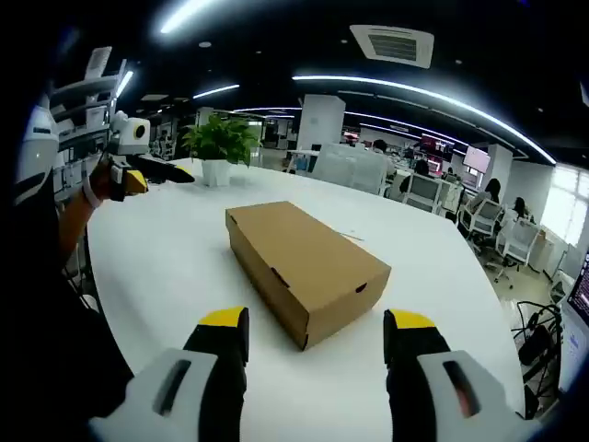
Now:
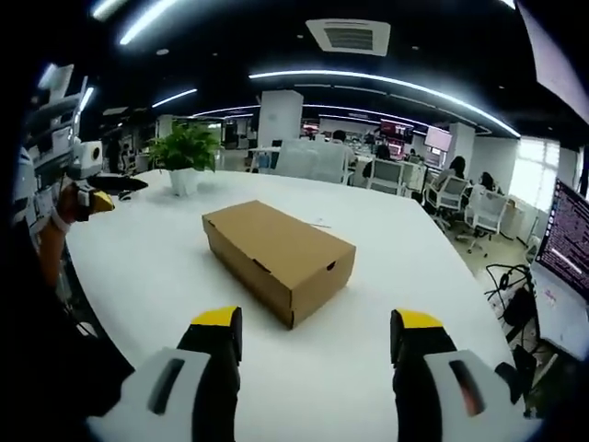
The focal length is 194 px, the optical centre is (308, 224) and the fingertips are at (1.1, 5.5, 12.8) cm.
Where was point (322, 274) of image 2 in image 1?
[348, 296]
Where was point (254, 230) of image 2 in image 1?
[278, 233]
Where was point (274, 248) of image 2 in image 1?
[298, 257]
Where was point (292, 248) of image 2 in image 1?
[318, 260]
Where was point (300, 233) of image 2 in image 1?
[330, 244]
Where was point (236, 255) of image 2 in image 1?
[254, 259]
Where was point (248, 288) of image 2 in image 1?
[263, 297]
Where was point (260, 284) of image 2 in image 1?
[276, 296]
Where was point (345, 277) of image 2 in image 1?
[373, 300]
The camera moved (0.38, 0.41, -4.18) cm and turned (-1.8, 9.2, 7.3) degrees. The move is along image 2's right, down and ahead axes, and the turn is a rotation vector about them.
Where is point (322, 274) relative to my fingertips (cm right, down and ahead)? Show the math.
In image 1: (348, 296)
Lens distortion: too large to triangulate
Estimated depth ≈ 26.5 cm
Right of the camera = (x - centre x) · depth / focal length = (322 - 308) · 26.5 / 194 = 1.9 cm
Down from the camera = (y - centre y) · depth / focal length = (274 - 224) · 26.5 / 194 = 6.8 cm
From the fingertips = (right, down, depth) - fingertips = (1.9, 6.8, 26.5) - (1.1, 5.5, 12.8) = (0.8, 1.3, 13.7) cm
Would the fingertips close on that exact spot? no
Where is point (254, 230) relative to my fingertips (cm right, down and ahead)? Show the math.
In image 1: (278, 233)
Lens distortion: small
Without the rotation = (278, 233) rotated by (1.8, -9.2, -7.3) degrees = (246, 233)
Disparity in x = 246 - 254 = -8 px, too small to triangulate
Estimated depth ≈ 34.6 cm
Right of the camera ≈ -9.9 cm
Down from the camera ≈ 1.1 cm
From the fingertips = (right, down, depth) - fingertips = (-9.9, 1.1, 34.6) - (1.1, 5.5, 12.8) = (-11.0, -4.4, 21.8) cm
Would the fingertips close on that exact spot? no
